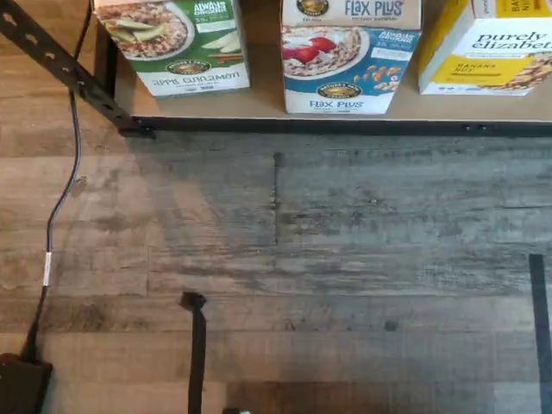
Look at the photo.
- Estimate the camera's range to the spot at pixel (430, 47).
- 598mm
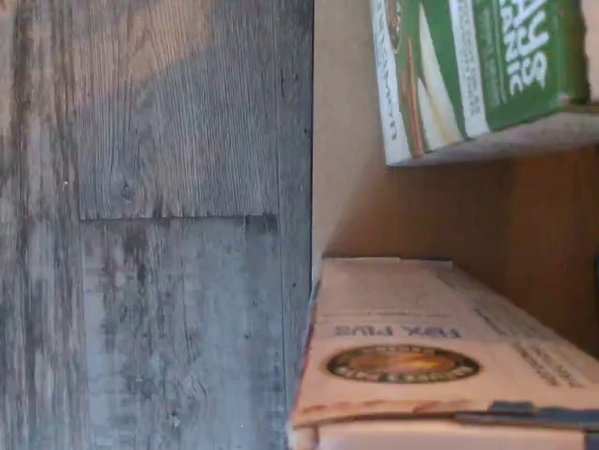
- Estimate the camera's range to the spot at pixel (228, 307).
- 373mm
